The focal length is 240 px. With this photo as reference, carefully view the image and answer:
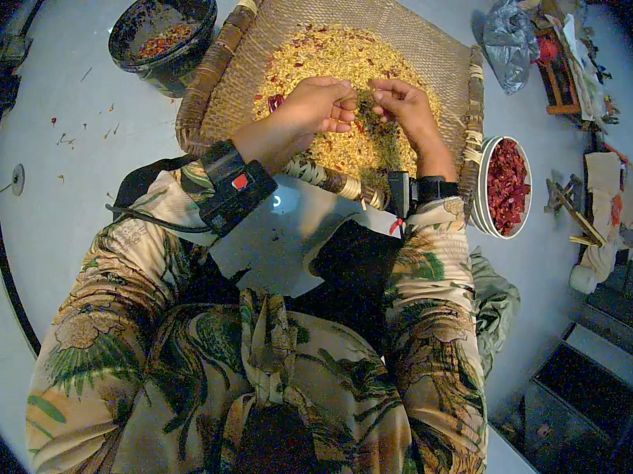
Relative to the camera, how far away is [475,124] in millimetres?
425

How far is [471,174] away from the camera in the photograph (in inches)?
16.80

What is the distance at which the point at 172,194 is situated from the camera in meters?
0.197

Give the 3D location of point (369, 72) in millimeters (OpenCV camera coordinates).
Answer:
(108, -328, 398)

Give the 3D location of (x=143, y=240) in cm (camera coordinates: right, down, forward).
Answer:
(-15.8, 0.3, 18.2)

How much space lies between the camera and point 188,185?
0.200 metres

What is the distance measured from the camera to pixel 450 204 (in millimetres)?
283

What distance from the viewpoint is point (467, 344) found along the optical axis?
21.0 cm

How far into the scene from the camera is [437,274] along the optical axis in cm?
28.3

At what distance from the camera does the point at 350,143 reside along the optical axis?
445 mm

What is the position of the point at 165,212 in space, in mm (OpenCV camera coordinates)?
(-139, -23, 193)

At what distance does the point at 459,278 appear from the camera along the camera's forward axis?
270 millimetres
